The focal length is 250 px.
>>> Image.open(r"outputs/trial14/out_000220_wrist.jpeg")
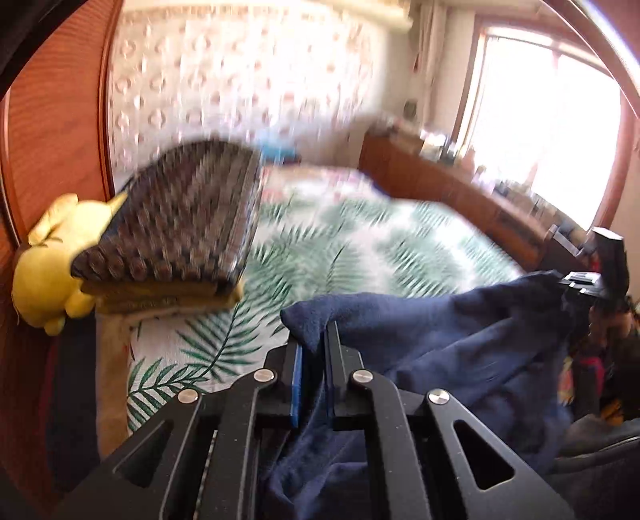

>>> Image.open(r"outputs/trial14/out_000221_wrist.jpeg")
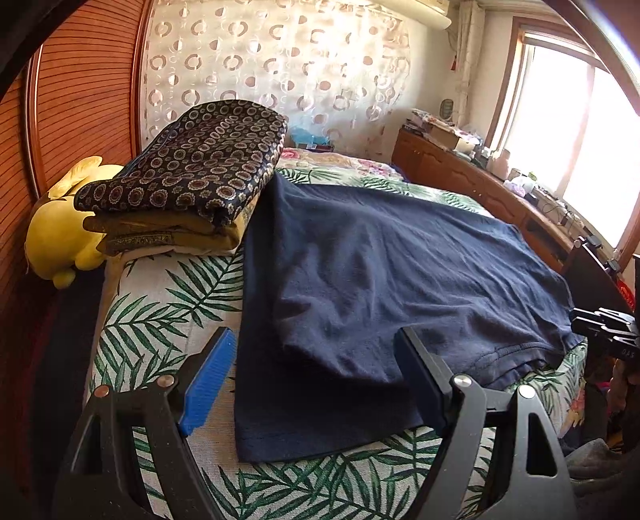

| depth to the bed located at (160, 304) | 0.16 m |
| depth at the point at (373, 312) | 0.18 m |
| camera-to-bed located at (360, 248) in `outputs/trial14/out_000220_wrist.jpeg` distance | 0.37 m |
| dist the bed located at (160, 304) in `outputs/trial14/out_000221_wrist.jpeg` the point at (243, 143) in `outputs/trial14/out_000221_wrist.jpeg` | 0.20 m |
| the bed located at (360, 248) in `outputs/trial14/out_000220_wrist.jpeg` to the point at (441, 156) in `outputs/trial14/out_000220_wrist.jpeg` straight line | 1.79 m |
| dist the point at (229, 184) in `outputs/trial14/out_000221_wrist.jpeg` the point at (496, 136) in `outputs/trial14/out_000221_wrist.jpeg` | 2.21 m |
